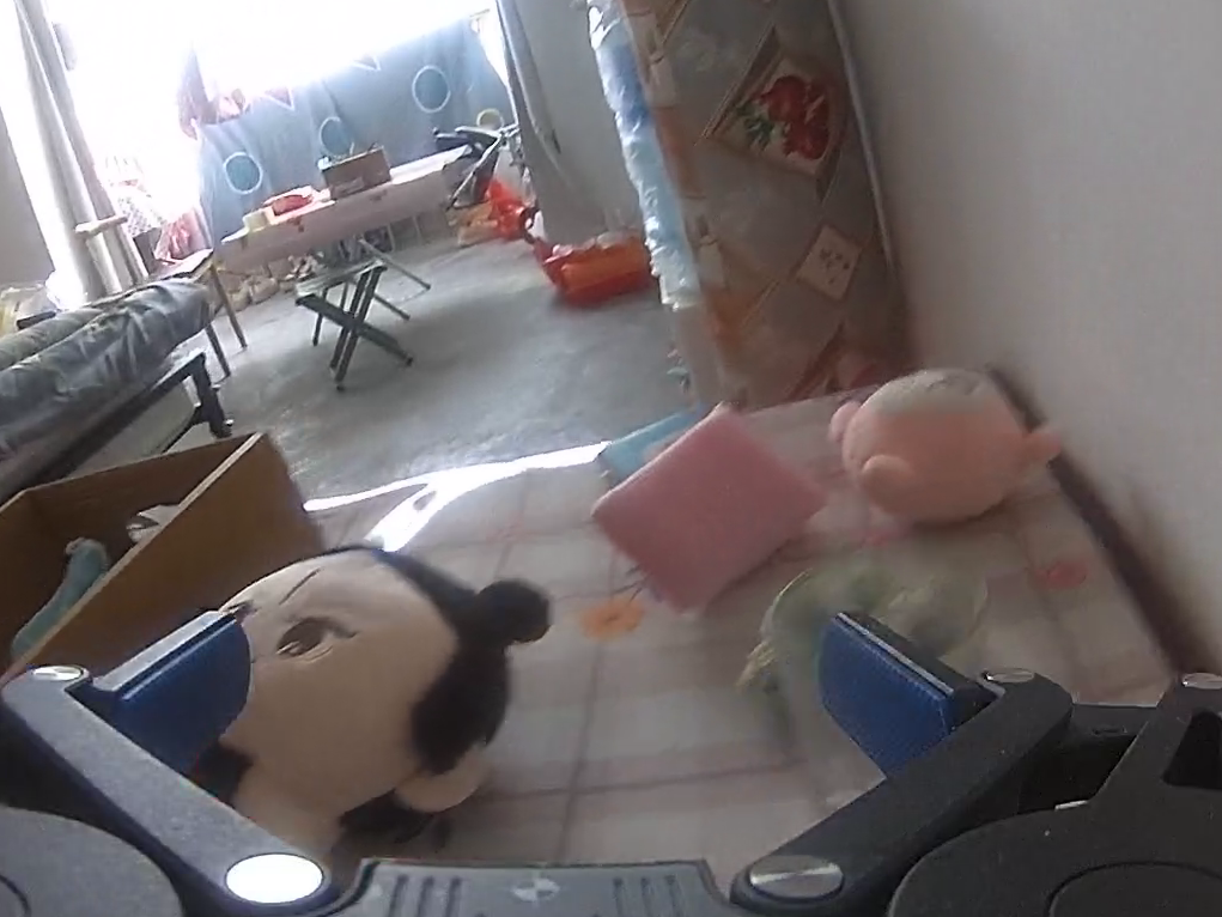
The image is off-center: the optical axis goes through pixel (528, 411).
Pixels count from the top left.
Camera-frame coordinates of the pink sponge (x right, y down, z forward), in cm?
(8.6, 4.8, 44.2)
quick one: x, y, z of the pink plush toy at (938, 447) from the camera in cm? axes x right, y down, z forward.
(18.6, 1.7, 39.0)
